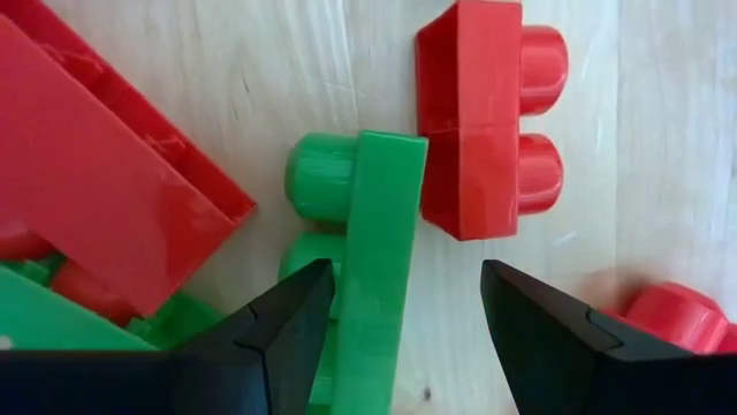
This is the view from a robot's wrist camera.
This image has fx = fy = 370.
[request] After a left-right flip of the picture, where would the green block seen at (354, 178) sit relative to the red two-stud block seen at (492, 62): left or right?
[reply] right
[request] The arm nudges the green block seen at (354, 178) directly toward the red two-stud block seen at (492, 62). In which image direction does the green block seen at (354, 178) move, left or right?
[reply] right
